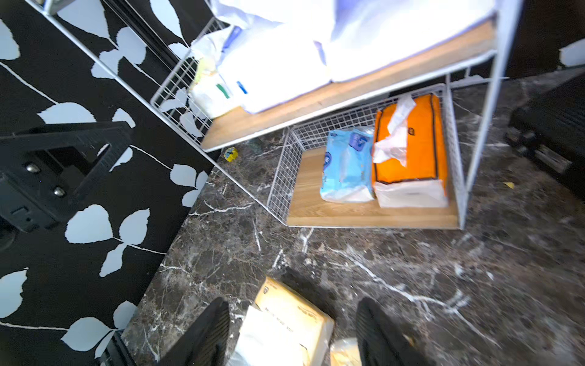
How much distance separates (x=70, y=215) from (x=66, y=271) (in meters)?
0.545

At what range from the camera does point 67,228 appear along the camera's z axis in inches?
19.93

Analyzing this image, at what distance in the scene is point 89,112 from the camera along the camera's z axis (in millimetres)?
523

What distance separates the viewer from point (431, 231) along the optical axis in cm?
30.6

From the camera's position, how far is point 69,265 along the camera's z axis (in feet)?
1.677

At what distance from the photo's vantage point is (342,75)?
6.06 inches

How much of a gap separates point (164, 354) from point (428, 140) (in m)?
0.644

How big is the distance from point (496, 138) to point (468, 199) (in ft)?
0.360

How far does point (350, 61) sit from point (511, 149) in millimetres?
331

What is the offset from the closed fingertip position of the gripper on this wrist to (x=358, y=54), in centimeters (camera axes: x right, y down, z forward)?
(4.6, -13.5, 4.4)

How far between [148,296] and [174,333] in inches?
7.12

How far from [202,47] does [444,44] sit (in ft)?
0.824

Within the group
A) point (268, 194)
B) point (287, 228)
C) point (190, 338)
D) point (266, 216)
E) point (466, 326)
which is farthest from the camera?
point (268, 194)

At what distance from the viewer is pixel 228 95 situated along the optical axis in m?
0.246

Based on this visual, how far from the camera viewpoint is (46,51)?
0.464 metres

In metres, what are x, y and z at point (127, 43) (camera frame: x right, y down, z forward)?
(-0.454, -0.380, 0.574)

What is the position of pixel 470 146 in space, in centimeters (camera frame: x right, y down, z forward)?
(29.5, -6.4, 33.4)

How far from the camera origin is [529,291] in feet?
0.755

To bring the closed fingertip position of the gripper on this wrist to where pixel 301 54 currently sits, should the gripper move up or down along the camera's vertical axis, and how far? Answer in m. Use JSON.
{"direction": "up", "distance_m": 0.143}

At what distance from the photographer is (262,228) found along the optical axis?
0.485 meters

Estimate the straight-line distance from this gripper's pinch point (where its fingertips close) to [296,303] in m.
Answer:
0.239

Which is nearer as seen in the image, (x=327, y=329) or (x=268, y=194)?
(x=327, y=329)

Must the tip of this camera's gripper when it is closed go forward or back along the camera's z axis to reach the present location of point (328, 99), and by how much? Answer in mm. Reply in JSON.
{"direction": "forward", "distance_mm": 76}

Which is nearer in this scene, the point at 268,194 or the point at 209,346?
the point at 209,346

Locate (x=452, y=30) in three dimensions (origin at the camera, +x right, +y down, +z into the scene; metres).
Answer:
(0.097, -0.088, 0.122)

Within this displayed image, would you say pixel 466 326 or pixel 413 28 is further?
pixel 466 326

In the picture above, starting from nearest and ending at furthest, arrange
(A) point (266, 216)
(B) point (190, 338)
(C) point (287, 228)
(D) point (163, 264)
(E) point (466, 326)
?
(B) point (190, 338) → (E) point (466, 326) → (C) point (287, 228) → (A) point (266, 216) → (D) point (163, 264)
